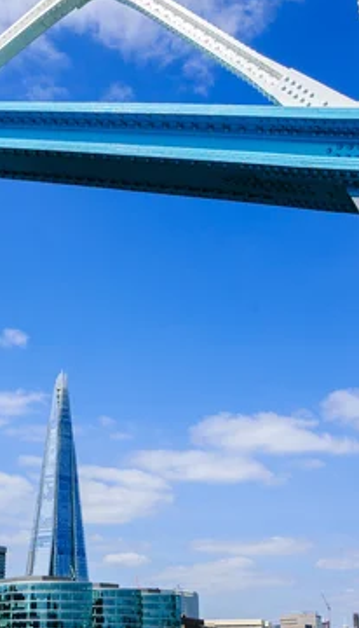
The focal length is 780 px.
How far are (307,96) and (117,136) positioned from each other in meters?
1.31

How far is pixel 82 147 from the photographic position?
547cm

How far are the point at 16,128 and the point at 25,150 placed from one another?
0.62ft

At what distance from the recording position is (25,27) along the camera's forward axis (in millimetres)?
6323

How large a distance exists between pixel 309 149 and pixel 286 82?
57cm

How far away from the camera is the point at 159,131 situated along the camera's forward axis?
5.27 meters

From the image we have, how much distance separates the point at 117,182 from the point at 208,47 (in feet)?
3.76

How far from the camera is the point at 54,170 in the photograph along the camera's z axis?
592 cm

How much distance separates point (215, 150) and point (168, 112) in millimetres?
415

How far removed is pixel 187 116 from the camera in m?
5.11

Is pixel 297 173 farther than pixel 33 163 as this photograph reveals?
No

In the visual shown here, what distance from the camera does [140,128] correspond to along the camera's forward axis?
5.31 metres

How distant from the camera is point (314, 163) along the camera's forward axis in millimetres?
4732

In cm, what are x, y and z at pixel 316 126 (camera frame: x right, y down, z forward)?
(82, -112, 473)

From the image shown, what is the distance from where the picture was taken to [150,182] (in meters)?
5.69

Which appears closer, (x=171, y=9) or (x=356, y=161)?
(x=356, y=161)

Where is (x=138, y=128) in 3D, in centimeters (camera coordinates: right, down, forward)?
(-28, -126, 532)

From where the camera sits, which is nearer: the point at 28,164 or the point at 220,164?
the point at 220,164

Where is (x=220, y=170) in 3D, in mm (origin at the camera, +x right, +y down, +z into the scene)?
(267, -943, 5159)

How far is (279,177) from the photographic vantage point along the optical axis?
4.98 meters

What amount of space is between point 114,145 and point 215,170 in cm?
74
